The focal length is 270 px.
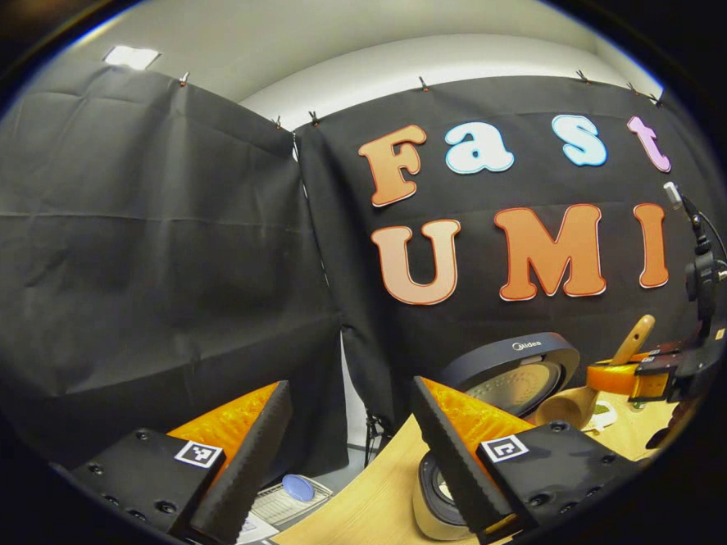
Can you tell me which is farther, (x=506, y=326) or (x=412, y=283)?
(x=412, y=283)

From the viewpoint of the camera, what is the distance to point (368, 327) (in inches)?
42.62

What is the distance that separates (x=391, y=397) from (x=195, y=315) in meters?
0.96

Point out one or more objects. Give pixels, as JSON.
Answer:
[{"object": "rice cooker", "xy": [434, 499]}, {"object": "wooden spoon", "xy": [566, 406]}]

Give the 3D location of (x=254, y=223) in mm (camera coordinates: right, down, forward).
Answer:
(-348, -180, 775)

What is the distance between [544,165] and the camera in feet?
2.06

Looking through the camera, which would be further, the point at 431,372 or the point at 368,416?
the point at 368,416

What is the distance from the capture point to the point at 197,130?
56.3 cm

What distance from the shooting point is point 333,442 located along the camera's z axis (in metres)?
1.02

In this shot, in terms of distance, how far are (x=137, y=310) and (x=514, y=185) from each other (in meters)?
1.07

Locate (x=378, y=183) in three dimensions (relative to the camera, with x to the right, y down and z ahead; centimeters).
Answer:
(6.1, -38.1, 94.6)

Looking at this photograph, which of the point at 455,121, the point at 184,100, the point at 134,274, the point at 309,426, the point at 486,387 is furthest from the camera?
the point at 309,426

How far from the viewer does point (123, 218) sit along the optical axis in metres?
0.37

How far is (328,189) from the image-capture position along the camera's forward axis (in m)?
1.05

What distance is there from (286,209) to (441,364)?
893 mm

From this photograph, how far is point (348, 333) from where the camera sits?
111.1 cm

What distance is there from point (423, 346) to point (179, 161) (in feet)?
3.47

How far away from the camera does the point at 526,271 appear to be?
701 mm
